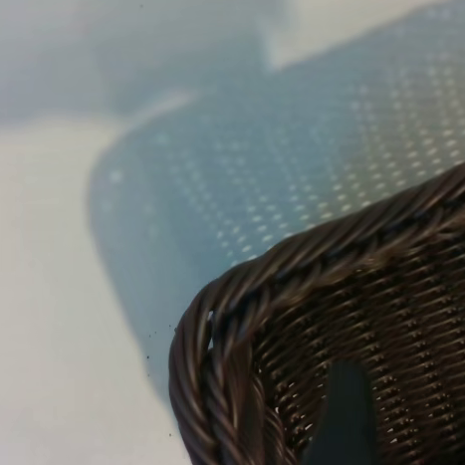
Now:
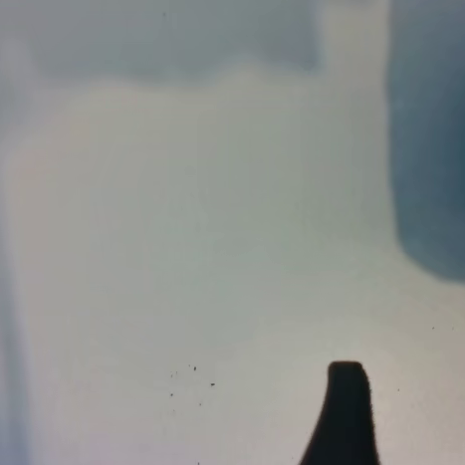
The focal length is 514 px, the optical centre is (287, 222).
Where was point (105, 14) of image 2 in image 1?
out of view
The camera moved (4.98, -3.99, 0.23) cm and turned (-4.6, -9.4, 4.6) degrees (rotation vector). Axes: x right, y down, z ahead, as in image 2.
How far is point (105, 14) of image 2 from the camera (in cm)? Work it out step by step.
Match in image 1: out of view, so can't triangulate
Depth by eye ~ 26.3 cm
